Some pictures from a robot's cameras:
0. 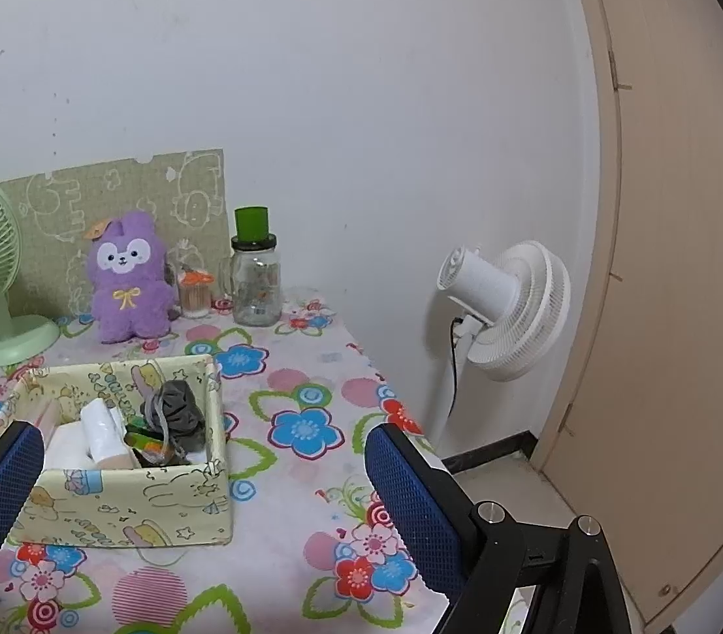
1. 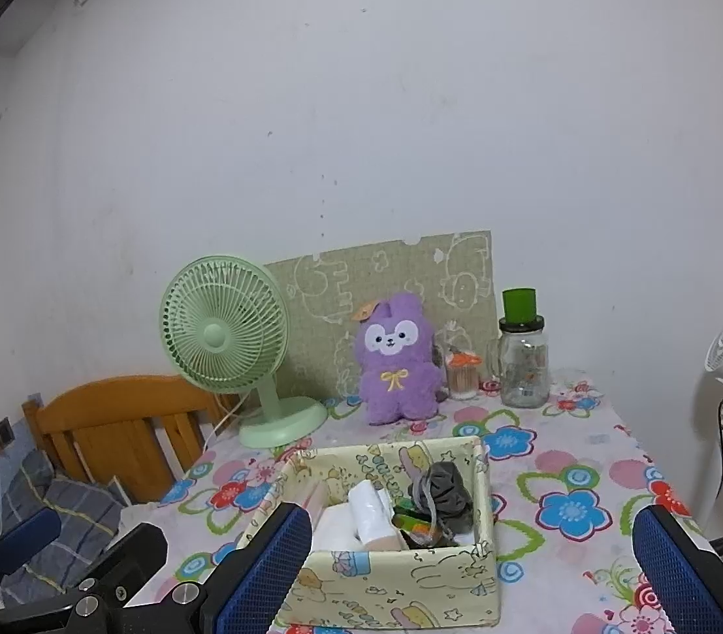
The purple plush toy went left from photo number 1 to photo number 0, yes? yes
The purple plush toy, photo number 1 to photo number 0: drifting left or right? left
